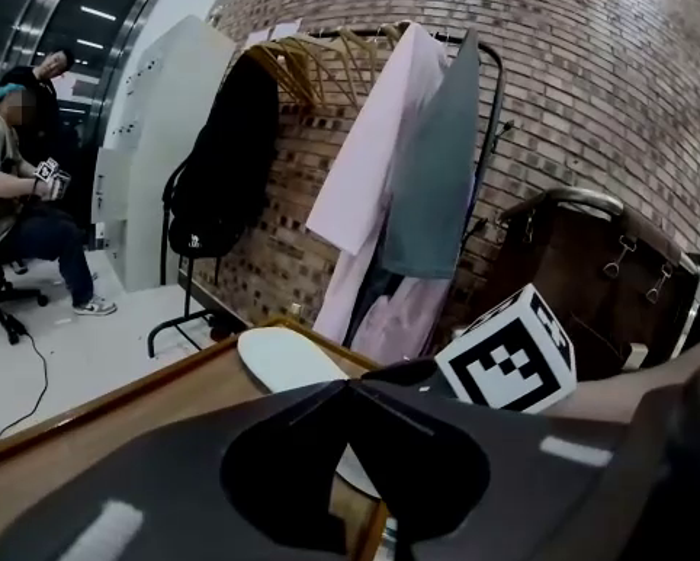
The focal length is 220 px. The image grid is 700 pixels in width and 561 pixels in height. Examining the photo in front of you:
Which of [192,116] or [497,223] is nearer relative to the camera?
[497,223]

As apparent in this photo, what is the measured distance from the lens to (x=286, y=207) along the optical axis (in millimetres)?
984

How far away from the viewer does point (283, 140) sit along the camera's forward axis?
36.70 inches

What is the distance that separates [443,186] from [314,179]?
29.05 inches

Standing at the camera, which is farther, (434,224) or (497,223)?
(497,223)

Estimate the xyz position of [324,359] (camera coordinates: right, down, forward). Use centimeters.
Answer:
(-3.7, 11.9, 31.7)

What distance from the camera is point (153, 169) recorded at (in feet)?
3.173

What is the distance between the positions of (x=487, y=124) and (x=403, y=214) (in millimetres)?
689

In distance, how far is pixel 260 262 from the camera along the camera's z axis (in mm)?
1099

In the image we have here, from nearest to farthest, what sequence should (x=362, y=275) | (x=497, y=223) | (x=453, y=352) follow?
(x=453, y=352), (x=362, y=275), (x=497, y=223)

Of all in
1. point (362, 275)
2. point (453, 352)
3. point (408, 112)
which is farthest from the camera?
point (362, 275)

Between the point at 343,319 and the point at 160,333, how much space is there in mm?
1192

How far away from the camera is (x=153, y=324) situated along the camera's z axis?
102.4 centimetres

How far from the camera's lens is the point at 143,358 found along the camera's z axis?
827 mm

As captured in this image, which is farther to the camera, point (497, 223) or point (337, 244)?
point (497, 223)

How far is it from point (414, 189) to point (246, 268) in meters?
1.076

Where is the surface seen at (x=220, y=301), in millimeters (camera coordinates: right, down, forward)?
(-836, 140, 1279)

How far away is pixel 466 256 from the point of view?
735mm

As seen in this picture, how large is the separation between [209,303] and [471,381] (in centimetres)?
156.7

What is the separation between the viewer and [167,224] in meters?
0.796

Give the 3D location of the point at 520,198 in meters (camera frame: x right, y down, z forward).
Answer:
(0.595, -0.281, 0.630)

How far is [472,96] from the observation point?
27.7cm

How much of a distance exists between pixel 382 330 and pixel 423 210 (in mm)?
287
